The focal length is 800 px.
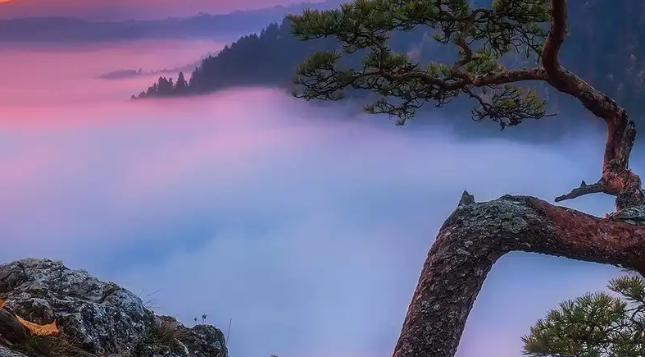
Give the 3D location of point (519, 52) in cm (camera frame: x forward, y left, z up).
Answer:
(1063, -267, 171)

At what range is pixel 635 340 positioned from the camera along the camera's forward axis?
11.1m

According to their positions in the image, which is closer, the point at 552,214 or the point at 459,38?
the point at 552,214

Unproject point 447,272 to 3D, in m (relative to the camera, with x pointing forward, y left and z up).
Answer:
(7.79, -1.23, -0.91)

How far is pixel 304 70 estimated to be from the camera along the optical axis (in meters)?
10.1

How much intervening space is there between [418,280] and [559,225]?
61.1 inches

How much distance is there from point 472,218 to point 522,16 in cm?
327

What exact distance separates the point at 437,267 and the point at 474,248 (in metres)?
0.41

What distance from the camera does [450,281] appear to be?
25.4 ft

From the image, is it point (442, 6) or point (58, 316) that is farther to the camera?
point (442, 6)

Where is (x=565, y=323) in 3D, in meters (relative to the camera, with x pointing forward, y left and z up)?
(11.03, -3.39, -2.01)

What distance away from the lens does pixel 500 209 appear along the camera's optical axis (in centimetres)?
803

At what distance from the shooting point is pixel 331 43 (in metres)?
10.7

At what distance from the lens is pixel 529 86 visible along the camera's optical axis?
1117 centimetres

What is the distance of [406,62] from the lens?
10308 mm

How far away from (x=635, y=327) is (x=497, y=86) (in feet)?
13.0

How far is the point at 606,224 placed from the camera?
8.35m

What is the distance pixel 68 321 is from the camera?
7.89m

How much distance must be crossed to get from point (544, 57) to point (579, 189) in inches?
67.7

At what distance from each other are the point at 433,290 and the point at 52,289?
13.0 ft

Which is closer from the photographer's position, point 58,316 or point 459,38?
point 58,316
